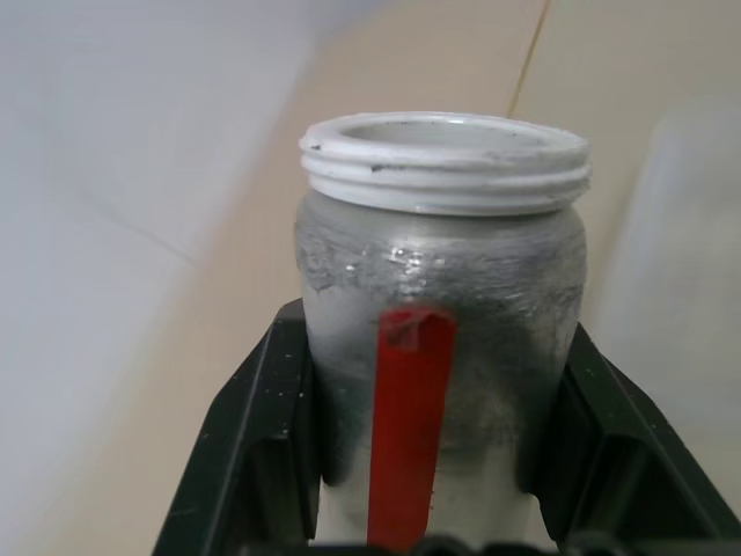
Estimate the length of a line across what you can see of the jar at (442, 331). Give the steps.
Physical span ~ 3.7 cm
Endpoints: (307, 327), (571, 336)
Apparent span = sqrt((571 - 307)**2 + (336 - 327)**2) = 264 px
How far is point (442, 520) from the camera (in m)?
0.07
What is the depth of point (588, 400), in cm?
6.3
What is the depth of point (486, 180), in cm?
5.3
